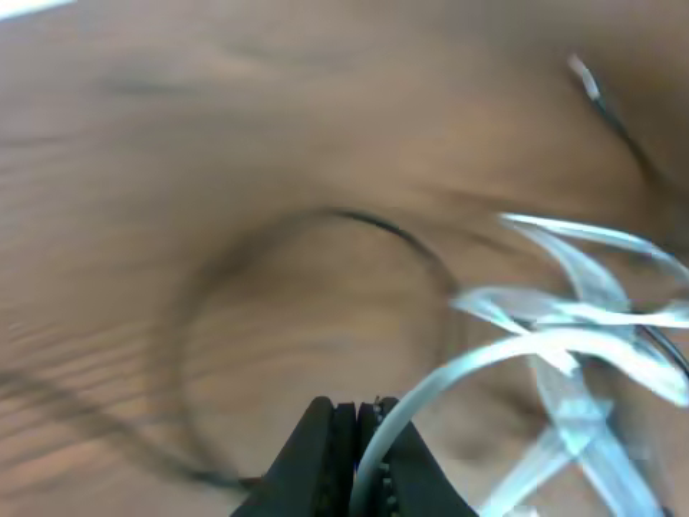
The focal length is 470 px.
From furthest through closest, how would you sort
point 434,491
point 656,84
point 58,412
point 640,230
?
point 656,84
point 640,230
point 58,412
point 434,491

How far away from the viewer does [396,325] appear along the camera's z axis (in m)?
0.303

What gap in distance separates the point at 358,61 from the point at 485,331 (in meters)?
0.234

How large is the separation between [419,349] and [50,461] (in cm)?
22.4

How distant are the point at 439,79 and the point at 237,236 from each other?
206 millimetres

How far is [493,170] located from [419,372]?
0.532 ft

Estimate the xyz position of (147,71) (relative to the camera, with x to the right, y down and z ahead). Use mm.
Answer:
(-152, -144, 361)

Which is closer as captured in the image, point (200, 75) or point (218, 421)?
point (218, 421)

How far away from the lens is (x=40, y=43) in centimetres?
36.4

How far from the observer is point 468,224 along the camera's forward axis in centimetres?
33.1

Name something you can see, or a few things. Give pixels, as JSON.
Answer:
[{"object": "white cable", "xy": [569, 309]}]

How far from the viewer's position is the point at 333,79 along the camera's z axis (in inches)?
14.51

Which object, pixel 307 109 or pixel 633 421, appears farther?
pixel 307 109

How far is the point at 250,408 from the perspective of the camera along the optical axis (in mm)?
281

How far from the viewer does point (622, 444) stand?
28.4cm

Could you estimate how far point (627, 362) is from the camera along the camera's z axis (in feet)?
0.992

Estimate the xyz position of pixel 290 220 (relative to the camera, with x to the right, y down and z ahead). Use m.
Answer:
(-0.037, -0.026, 0.325)

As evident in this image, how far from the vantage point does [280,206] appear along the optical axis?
0.328 m
